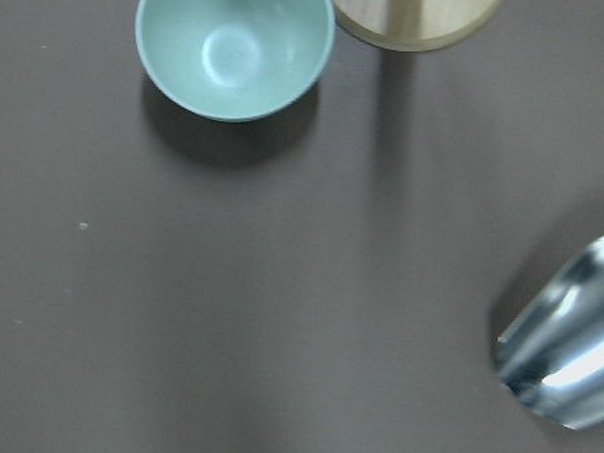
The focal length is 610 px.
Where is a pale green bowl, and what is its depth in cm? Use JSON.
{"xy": [236, 12], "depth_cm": 46.0}
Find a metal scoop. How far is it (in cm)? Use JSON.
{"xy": [563, 356], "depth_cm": 39.7}
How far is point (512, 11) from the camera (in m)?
0.454
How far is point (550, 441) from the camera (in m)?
0.399
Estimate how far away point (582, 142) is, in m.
0.432
